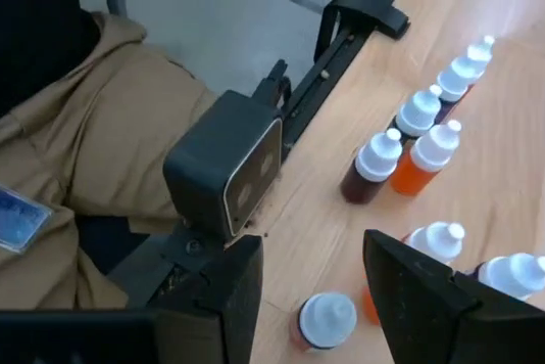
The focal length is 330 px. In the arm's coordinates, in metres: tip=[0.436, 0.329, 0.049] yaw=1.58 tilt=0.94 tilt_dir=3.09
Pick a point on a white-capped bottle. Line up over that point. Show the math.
White-capped bottle: at (515, 274)
Spot straight below the gripper: (296, 283)
Offset right in the picture ≈ 0.077 m
Offset up in the picture ≈ -0.005 m, ignoring height (the point only appears above the landing spot because of the viewpoint)
Picture right, in the arm's axes = (cos(yaw), sin(yaw)) = (cos(1.58), sin(1.58)) = (-0.009, 1.000)
Picture up, in the arm's axes = (-sin(yaw), cos(yaw)) = (-1.000, -0.009)
Move = offset right * picture right + offset up * picture up = 0.077 * (-0.009, 1.000) + (-0.005) * (-1.000, -0.009) = (0.004, 0.077) m
Target = tip + move = (0.436, 0.329) + (0.004, 0.077) = (0.440, 0.406) m
Distance to move = sqrt(0.004^2 + 0.077^2) = 0.077 m
Lined up before the move (within 0.02 m)? 0.077 >= 0.02, so no
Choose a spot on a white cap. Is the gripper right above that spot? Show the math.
White cap: at (327, 317)
Spot straight below the gripper: (296, 283)
Offset right in the picture ≈ 0.005 m
Offset up in the picture ≈ -0.022 m
Picture right, in the arm's axes = (cos(yaw), sin(yaw)) = (cos(1.58), sin(1.58)) = (-0.009, 1.000)
Picture up, in the arm's axes = (-sin(yaw), cos(yaw)) = (-1.000, -0.009)
Move = offset right * picture right + offset up * picture up = 0.005 * (-0.009, 1.000) + (-0.022) * (-1.000, -0.009) = (0.022, 0.005) m
Target = tip + move = (0.436, 0.329) + (0.022, 0.005) = (0.458, 0.334) m
Distance to move = sqrt(0.022^2 + 0.005^2) = 0.023 m
Lined up (within 0.02 m)? 0.023 >= 0.02, so no
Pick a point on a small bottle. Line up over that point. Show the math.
Small bottle: at (373, 168)
Spot straight below the gripper: (296, 283)
Offset right in the picture ≈ 0.030 m
Offset up in the picture ≈ 0.042 m
Picture right, in the arm's axes = (cos(yaw), sin(yaw)) = (cos(1.58), sin(1.58)) = (-0.009, 1.000)
Picture up, in the arm's axes = (-sin(yaw), cos(yaw)) = (-1.000, -0.009)
Move = offset right * picture right + offset up * picture up = 0.030 * (-0.009, 1.000) + 0.042 * (-1.000, -0.009) = (-0.042, 0.030) m
Target = tip + move = (0.436, 0.329) + (-0.042, 0.030) = (0.394, 0.359) m
Distance to move = sqrt((-0.042)^2 + 0.030^2) = 0.052 m
Lined up before the move (within 0.02 m)? 0.052 >= 0.02, so no
